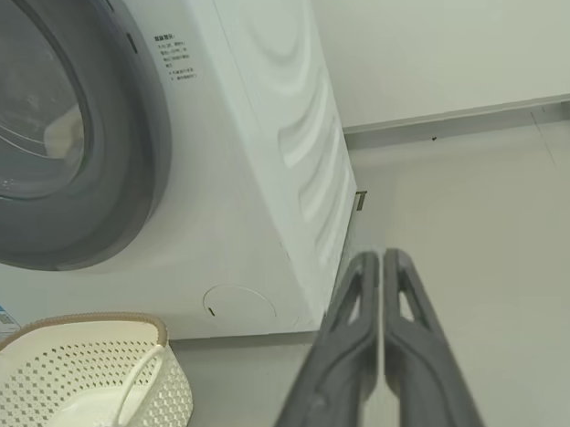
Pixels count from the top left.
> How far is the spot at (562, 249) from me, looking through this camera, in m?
Approximately 0.727 meters.
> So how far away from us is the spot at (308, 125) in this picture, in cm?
It's roughly 78.1 centimeters from the lens.
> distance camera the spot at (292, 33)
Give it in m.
0.756 meters from the camera.
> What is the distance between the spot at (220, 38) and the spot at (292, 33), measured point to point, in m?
Close to 0.265 meters.
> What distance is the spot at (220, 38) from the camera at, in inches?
Maybe 20.7 inches.
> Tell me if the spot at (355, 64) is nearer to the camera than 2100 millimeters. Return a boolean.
true
